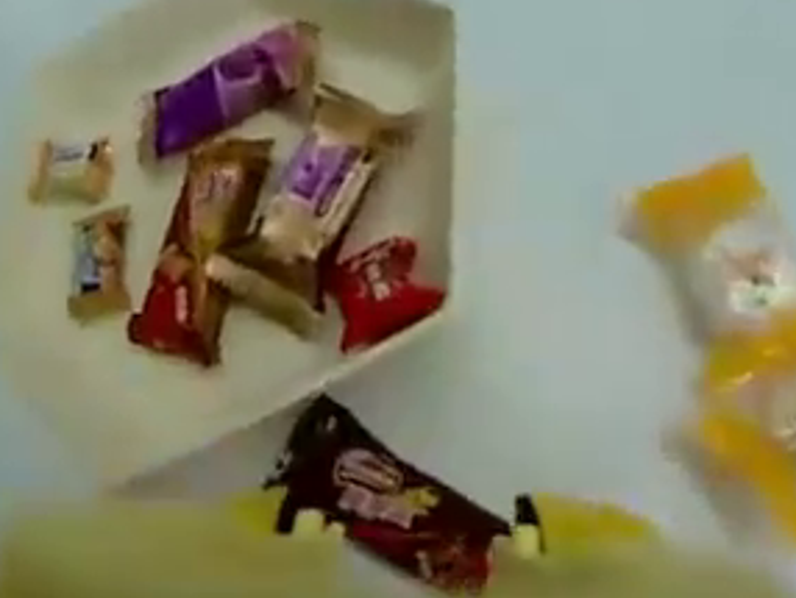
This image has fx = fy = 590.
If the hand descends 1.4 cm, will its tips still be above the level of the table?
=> Yes.
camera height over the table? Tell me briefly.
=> The lens's height over the table is 17.3 cm.
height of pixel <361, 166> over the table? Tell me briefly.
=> Pixel <361, 166> is 2.1 cm above the table.
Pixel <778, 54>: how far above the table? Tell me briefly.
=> Relative to the table, the height of pixel <778, 54> is 0.0 cm.
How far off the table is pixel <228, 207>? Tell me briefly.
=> Measured up from the table, pixel <228, 207> is at 2.1 cm.
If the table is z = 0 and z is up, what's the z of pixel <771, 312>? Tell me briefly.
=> Relative to the table, the height of pixel <771, 312> is 1.8 cm.
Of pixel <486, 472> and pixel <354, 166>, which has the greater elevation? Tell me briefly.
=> The one that's higher is pixel <354, 166>.
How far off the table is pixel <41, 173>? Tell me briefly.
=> Measured up from the table, pixel <41, 173> is at 1.8 cm.
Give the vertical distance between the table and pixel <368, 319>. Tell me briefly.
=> Measured up from the table, pixel <368, 319> is at 2.8 cm.
